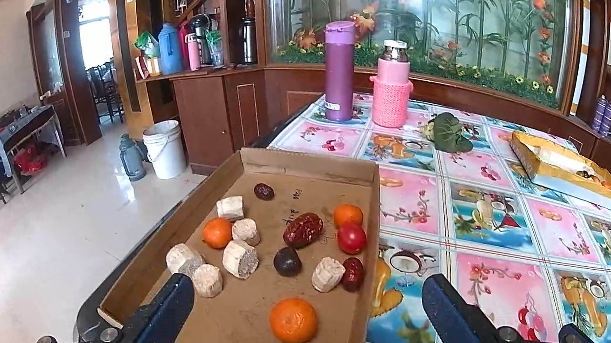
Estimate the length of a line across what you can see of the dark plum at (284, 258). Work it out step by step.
Physical size ≈ 2.8 cm
Edge pixels: (280, 249), (293, 276)
Size in the image = √((293 − 280)² + (276 − 249)²) = 30 px
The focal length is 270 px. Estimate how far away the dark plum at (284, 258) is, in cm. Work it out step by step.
Distance = focal length × physical size / size in the image = 270 × 2.8 / 30 = 25.2 cm
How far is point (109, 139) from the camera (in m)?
2.66
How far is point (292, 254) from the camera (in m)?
0.24
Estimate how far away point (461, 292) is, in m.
0.22
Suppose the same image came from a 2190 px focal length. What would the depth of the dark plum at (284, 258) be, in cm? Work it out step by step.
Distance = focal length × physical size / size in the image = 2190 × 2.8 / 30 = 204.4 cm
